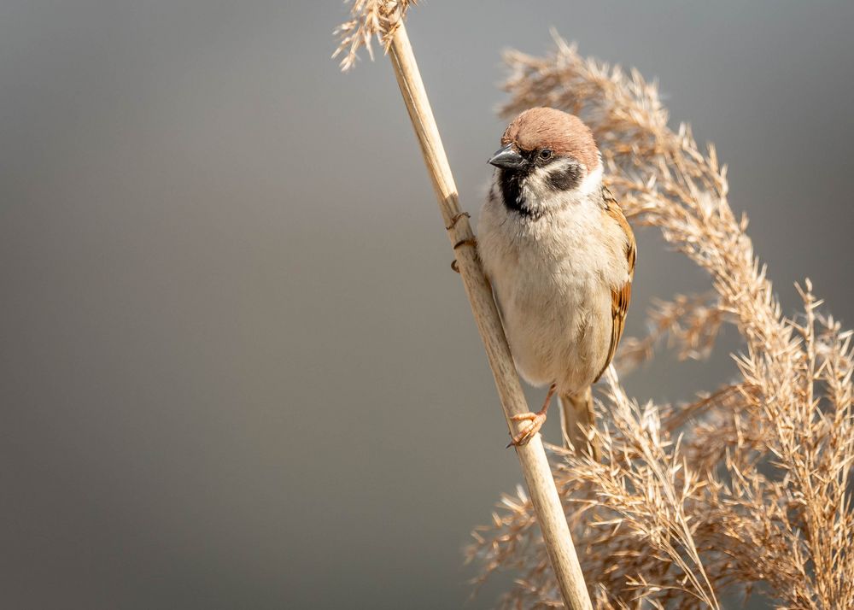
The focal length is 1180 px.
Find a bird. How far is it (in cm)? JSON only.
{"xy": [556, 263], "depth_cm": 39.2}
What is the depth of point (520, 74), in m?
0.368
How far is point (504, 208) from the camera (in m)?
0.388
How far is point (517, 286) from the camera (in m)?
0.389
